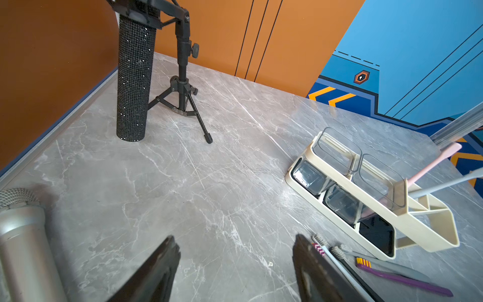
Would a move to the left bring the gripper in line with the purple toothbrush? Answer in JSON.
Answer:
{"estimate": false}
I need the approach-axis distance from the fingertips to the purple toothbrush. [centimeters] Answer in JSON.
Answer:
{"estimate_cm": 10.2}
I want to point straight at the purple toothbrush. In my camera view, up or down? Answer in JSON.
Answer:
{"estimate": "down"}
